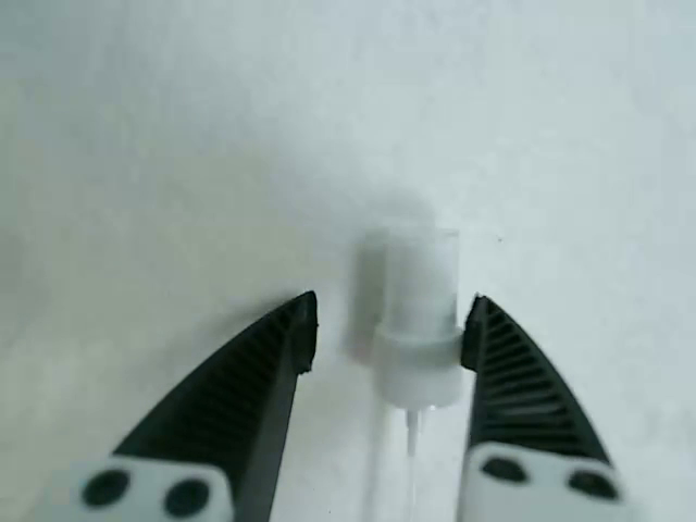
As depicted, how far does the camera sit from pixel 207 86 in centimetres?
12.5

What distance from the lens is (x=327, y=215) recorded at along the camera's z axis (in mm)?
137

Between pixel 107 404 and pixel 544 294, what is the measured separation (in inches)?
5.15

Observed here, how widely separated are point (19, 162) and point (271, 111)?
6.2 centimetres

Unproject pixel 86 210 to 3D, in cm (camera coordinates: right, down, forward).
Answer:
(-6.4, -1.1, 12.4)

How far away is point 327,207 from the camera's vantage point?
0.446ft

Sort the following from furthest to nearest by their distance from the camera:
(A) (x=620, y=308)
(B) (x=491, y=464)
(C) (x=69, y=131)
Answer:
(A) (x=620, y=308)
(C) (x=69, y=131)
(B) (x=491, y=464)

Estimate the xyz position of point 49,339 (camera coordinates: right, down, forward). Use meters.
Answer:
(-0.075, 0.022, 0.128)

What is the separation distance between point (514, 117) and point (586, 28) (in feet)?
0.109

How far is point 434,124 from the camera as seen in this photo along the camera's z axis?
0.137 metres

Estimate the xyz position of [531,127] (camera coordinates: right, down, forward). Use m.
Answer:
(0.055, -0.037, 0.144)

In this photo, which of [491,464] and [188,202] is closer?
[491,464]

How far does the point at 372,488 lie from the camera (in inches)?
6.00

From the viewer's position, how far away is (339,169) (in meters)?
0.134

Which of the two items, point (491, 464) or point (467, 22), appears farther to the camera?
point (467, 22)

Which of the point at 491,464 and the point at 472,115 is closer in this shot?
the point at 491,464

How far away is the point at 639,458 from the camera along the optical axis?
172mm

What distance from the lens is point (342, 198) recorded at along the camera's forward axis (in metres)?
0.136

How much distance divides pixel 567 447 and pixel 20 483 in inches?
5.32

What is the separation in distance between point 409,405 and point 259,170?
7.6 cm

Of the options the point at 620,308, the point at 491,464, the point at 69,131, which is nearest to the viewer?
the point at 491,464

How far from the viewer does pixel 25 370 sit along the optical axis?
0.128m
